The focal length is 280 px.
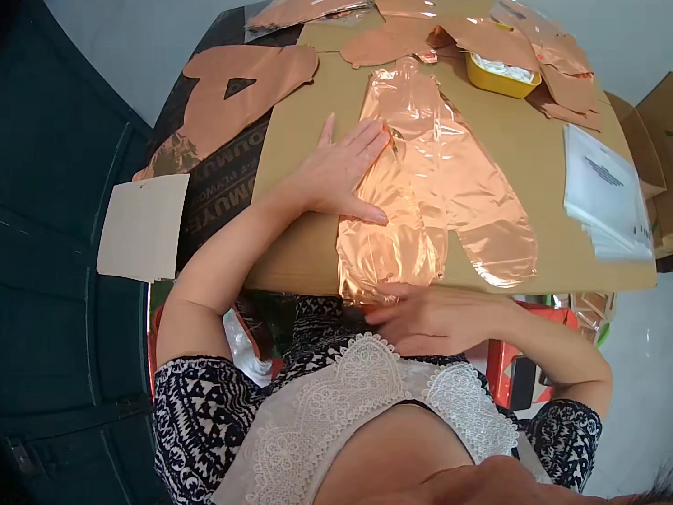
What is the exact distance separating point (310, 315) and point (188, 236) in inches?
11.30

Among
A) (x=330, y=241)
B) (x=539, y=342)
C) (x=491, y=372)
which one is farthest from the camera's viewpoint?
(x=491, y=372)

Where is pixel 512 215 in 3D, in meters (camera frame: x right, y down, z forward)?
(0.246, -0.051, 0.332)

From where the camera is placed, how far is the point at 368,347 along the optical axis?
0.272 meters

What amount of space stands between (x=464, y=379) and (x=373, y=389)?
0.105 metres

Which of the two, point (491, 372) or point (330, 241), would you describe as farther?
point (491, 372)

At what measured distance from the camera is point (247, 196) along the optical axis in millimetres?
401

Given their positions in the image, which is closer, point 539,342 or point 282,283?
point 539,342

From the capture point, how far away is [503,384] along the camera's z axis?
23.12 inches

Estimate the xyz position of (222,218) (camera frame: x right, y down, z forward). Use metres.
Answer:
(-0.180, -0.051, 0.407)

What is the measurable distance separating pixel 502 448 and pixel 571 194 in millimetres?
390

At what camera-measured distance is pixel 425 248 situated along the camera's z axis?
1.124 feet

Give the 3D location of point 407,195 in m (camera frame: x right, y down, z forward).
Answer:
(0.096, -0.077, 0.363)

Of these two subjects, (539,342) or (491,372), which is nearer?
(539,342)

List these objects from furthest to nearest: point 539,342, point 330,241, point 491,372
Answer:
point 491,372 → point 330,241 → point 539,342

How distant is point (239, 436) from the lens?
6.89 inches

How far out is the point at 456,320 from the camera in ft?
0.827

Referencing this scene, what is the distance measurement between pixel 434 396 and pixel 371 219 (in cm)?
22.6

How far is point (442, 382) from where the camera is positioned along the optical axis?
0.246 metres

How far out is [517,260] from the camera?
321 millimetres

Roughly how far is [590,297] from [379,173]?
1.115 m

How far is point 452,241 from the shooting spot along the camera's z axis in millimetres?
339

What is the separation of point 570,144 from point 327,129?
1.404 feet
